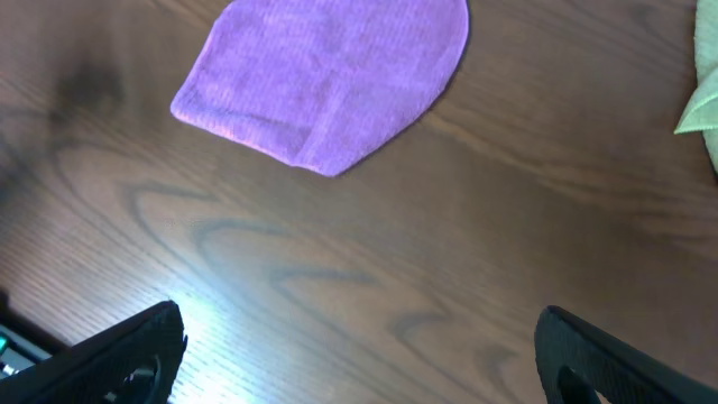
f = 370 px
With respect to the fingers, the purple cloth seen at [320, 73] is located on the left.
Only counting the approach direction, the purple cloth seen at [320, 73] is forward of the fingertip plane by 0.386 meters.
